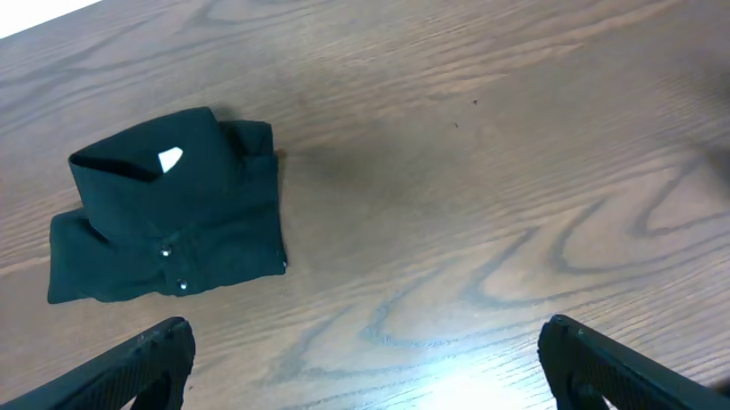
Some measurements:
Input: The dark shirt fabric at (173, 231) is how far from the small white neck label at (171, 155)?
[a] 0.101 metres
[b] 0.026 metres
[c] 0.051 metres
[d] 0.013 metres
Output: a
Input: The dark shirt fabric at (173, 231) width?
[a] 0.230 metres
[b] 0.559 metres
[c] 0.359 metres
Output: a
